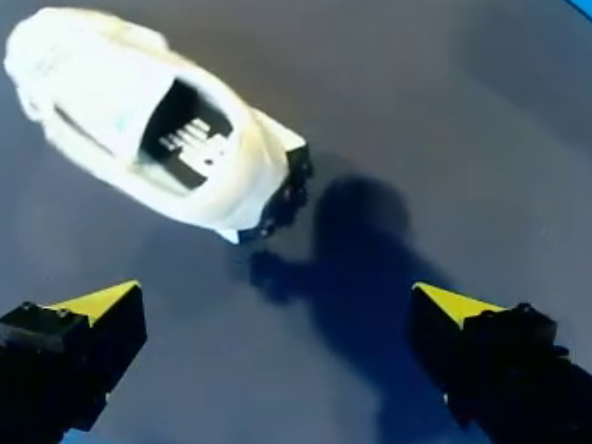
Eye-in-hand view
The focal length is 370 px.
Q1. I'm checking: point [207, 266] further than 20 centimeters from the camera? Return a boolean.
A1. True

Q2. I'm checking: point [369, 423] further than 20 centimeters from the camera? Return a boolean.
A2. True

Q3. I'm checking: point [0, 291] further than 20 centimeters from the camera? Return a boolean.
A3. True

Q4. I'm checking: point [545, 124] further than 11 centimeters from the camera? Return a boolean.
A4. True

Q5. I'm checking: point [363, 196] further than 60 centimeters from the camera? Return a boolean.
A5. False

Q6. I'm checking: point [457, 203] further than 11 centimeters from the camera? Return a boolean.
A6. True

